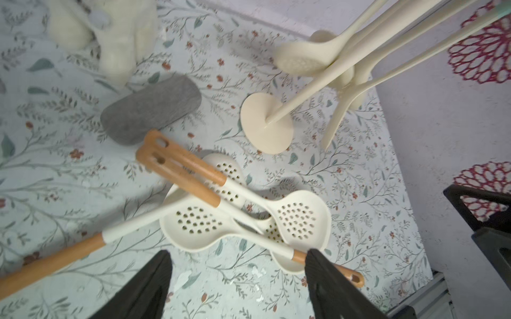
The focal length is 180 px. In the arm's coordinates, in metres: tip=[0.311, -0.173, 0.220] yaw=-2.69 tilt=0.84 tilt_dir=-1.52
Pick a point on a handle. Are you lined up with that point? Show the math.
Handle: pixel (155, 138)
Spot straight below the gripper: (190, 230)
Offset right in the picture ≈ -0.059 m
Offset up in the picture ≈ 0.105 m
Picture right, in the arm's axes = (cos(yaw), sin(yaw)) = (cos(-2.69), sin(-2.69)) = (-0.900, -0.436)
Picture up, in the arm's axes = (-sin(yaw), cos(yaw)) = (0.436, -0.900)
Move = offset right × picture right + offset up × picture up = -0.059 × (-0.900, -0.436) + 0.105 × (0.436, -0.900) = (0.099, -0.069) m
Target = tip + move = (0.311, -0.173) + (0.099, -0.069) = (0.410, -0.242) m
Length of the move = √(0.099² + (-0.069)²) = 0.121 m
Lined up (within 0.02 m)? 0.121 ≥ 0.02, so no
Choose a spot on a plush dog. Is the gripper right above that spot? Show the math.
Plush dog: pixel (121, 22)
Spot straight below the gripper: (190, 230)
Offset right in the picture ≈ -0.118 m
Offset up in the picture ≈ 0.250 m
Picture right, in the arm's axes = (cos(yaw), sin(yaw)) = (cos(-2.69), sin(-2.69)) = (-0.900, -0.436)
Picture up, in the arm's axes = (-sin(yaw), cos(yaw)) = (0.436, -0.900)
Move = offset right × picture right + offset up × picture up = -0.118 × (-0.900, -0.436) + 0.250 × (0.436, -0.900) = (0.215, -0.174) m
Target = tip + move = (0.311, -0.173) + (0.215, -0.174) = (0.526, -0.347) m
Length of the move = √(0.215² + (-0.174)²) = 0.277 m
Lined up (within 0.02 m)? 0.277 ≥ 0.02, so no
